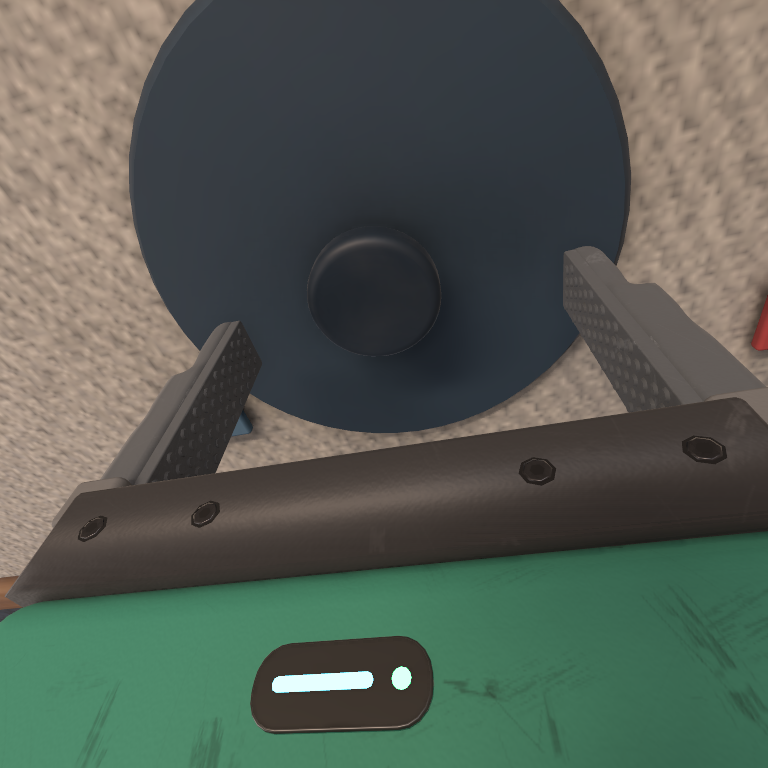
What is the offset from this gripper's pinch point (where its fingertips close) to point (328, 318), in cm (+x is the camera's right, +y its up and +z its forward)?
(-2.5, -0.1, 0.4)

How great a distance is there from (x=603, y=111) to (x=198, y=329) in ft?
0.58

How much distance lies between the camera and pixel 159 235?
6.60 inches

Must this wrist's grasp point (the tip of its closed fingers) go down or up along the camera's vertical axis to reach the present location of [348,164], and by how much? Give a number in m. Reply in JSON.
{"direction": "up", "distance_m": 0.052}

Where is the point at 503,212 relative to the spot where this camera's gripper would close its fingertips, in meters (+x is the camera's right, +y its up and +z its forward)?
(0.039, 0.038, 0.008)

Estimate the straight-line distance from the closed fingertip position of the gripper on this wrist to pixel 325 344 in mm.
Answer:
57

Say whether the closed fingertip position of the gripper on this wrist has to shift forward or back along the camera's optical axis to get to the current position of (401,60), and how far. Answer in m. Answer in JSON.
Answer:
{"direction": "back", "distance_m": 0.019}

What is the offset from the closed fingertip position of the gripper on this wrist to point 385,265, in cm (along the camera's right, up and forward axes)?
(-0.4, 1.4, -0.9)

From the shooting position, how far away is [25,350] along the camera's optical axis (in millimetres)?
211

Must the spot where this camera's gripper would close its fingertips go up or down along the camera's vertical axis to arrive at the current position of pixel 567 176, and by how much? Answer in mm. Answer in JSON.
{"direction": "up", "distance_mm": 48}

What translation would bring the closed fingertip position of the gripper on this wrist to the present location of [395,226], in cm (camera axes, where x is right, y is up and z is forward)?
(0.0, 3.5, 1.2)

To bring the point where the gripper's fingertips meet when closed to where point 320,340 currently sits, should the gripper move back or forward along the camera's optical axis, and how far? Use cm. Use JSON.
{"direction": "forward", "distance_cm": 4.6}

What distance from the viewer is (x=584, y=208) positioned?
157 millimetres

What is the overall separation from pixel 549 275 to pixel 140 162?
0.520 ft

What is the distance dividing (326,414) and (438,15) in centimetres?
16.6

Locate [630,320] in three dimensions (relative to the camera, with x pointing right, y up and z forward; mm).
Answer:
(58, 15, 100)

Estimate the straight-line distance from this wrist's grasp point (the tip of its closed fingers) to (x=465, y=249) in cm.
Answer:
4.2

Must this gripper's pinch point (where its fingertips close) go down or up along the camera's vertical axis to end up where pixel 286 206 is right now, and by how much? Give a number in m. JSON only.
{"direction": "up", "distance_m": 0.041}

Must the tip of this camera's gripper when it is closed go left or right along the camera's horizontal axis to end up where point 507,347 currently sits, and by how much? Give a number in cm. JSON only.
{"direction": "right", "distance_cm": 5.2}

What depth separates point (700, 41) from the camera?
130 millimetres
